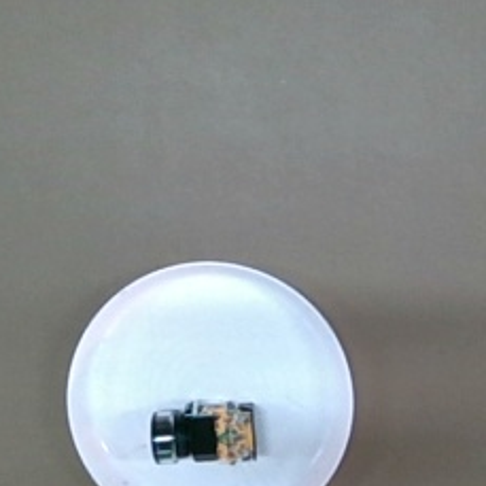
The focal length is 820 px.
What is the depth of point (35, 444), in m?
0.557
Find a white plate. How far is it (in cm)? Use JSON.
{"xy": [223, 332], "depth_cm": 54.0}
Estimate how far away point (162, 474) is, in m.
0.554
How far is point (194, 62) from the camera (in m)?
0.517
